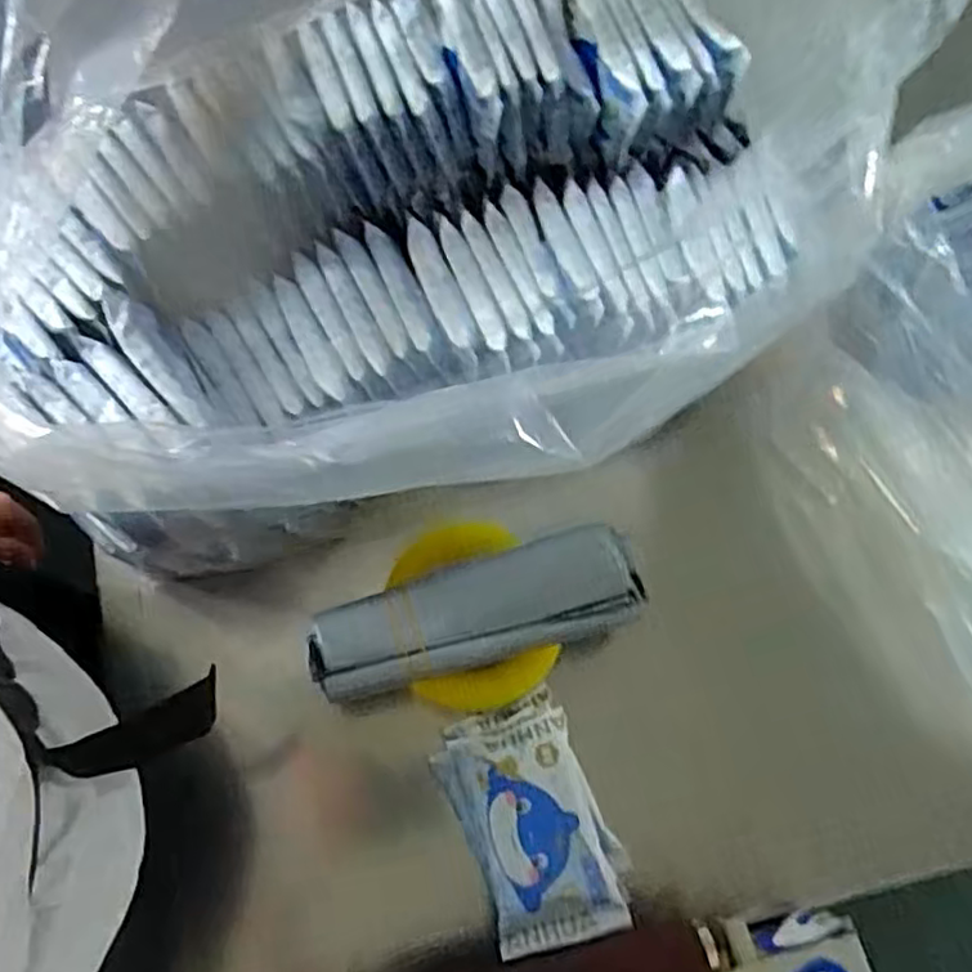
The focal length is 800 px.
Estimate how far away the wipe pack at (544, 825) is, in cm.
54.5
